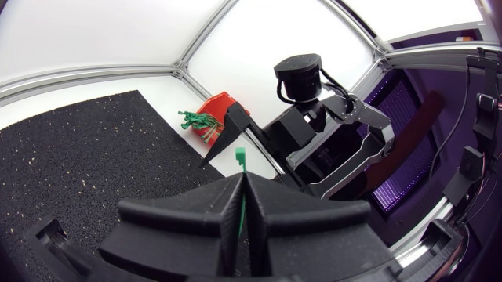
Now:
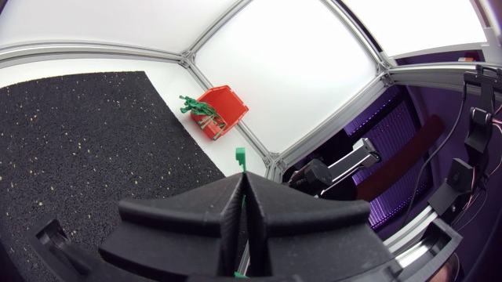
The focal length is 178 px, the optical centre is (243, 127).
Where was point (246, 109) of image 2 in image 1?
[247, 113]
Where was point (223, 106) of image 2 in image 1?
[224, 113]
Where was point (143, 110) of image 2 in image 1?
[142, 132]
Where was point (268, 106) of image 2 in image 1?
[269, 107]
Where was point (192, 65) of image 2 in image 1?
[186, 75]
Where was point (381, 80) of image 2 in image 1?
[379, 66]
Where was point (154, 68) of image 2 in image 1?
[148, 84]
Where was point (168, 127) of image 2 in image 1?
[171, 146]
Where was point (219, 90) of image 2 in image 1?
[217, 98]
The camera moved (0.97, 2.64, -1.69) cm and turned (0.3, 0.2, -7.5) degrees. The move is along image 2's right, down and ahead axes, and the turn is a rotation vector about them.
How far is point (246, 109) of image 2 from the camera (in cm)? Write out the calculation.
Same point in image 1: (247, 113)
Lens distortion: small
Corrected for the turn = (247, 113) rotated by (-0.3, -0.2, 7.5) degrees = (248, 115)
Shift in y = 115 - 109 = 6 px, too small to triangulate
Depth ≈ 74.1 cm
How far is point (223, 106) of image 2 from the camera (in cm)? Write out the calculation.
Same point in image 1: (224, 113)
Lens distortion: small
Corrected for the turn = (224, 113) rotated by (-0.3, -0.2, 7.5) degrees = (225, 112)
Shift in y = 112 - 106 = 6 px, too small to triangulate
Depth ≈ 74.7 cm
